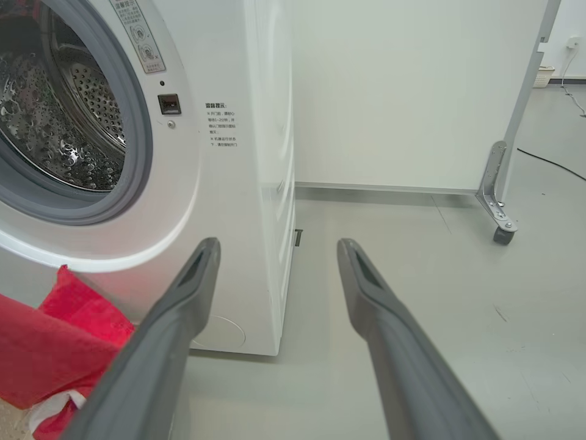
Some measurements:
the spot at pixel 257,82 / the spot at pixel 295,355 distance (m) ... 0.472
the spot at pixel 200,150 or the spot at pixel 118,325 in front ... spot at pixel 200,150
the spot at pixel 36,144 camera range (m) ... 0.482
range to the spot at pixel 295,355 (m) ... 0.559
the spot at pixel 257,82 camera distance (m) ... 0.283
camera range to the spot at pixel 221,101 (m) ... 0.278
